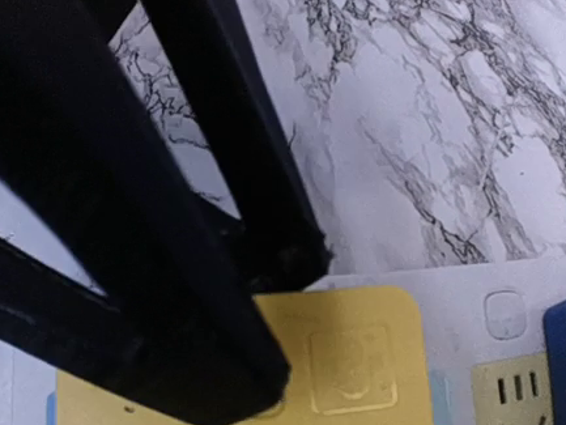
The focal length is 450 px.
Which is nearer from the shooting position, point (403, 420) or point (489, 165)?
point (403, 420)

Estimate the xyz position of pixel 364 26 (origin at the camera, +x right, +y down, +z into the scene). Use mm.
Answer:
(45, -99, 227)

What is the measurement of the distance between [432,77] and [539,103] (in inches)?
2.50

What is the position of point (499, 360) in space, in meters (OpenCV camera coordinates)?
(0.068, 0.044, 0.124)

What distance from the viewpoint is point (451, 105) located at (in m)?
0.206

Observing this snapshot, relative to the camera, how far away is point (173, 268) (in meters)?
0.038

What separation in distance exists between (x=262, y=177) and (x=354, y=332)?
0.092ft

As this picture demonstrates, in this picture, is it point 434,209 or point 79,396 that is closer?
point 79,396

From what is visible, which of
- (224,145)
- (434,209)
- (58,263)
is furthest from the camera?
(434,209)

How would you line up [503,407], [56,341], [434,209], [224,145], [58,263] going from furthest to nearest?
[434,209]
[58,263]
[503,407]
[224,145]
[56,341]

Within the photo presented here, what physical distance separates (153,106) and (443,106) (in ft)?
0.444

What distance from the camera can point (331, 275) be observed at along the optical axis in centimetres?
16.4

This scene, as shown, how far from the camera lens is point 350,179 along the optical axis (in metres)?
0.184

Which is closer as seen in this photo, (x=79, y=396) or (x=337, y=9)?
(x=79, y=396)

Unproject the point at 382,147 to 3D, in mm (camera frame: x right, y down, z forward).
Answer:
(43, -28, 192)

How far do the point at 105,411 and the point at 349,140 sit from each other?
0.511 ft

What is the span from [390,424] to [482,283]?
8.9cm

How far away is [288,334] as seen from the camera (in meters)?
0.066

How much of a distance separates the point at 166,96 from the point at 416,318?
0.538 ft

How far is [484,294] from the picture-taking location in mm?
134

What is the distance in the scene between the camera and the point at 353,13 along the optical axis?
0.231 m

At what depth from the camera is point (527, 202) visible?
0.609 ft

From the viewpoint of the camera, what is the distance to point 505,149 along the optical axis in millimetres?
197
